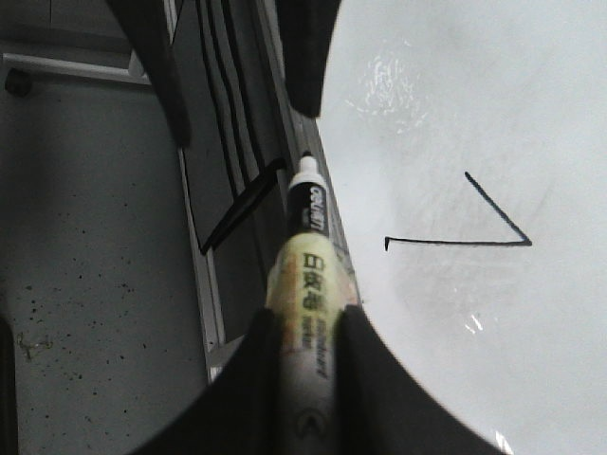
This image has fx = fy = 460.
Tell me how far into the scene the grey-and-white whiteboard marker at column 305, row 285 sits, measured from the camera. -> 4 in
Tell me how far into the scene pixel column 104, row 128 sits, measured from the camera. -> 48 in
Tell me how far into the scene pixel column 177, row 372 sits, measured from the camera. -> 42 in
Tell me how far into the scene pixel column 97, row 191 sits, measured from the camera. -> 45 in
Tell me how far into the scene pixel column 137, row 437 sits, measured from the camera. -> 38 in
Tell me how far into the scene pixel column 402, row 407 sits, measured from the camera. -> 3 in
